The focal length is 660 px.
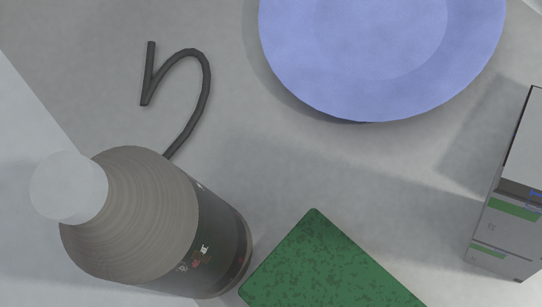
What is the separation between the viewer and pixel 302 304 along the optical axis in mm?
404

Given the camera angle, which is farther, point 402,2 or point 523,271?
point 402,2

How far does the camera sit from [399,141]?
0.448m

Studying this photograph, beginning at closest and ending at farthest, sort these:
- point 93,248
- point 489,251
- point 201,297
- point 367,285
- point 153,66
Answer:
point 93,248 → point 489,251 → point 367,285 → point 201,297 → point 153,66

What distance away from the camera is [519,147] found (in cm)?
22.9

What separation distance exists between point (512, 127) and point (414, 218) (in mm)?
88

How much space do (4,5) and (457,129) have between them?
0.383m

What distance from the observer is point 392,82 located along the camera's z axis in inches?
17.88

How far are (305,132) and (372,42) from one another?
0.080 metres

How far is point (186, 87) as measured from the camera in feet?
1.625

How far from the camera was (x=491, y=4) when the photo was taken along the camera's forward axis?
44.0cm

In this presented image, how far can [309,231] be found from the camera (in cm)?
41.6

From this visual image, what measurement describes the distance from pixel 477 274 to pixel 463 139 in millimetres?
89

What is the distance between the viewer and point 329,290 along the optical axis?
40.3 centimetres

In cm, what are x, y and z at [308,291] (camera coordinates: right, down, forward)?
(2.3, 8.5, 40.5)

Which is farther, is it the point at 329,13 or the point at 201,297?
the point at 329,13

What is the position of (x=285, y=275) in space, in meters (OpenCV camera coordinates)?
(0.009, 0.076, 0.411)

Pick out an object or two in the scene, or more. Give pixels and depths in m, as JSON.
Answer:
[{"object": "box", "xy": [514, 203], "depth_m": 0.233}, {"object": "bottle", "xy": [142, 222], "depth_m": 0.306}]
